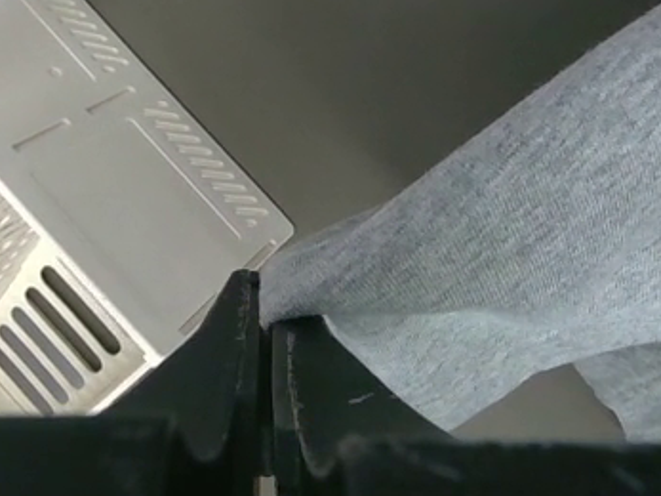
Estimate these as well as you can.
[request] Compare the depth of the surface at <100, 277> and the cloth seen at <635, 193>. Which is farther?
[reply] The surface at <100, 277>.
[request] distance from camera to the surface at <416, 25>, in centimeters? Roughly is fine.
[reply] 24 centimeters.
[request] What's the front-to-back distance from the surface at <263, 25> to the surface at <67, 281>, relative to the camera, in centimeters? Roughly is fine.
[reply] 11 centimeters.
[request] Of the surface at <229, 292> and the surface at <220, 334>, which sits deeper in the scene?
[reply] The surface at <229, 292>.
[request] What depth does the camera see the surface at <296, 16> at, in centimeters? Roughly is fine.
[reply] 25 centimeters.
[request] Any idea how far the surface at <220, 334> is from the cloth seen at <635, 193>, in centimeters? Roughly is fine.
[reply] 9 centimeters.
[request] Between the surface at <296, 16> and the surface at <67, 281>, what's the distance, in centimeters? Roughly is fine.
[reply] 20 centimeters.
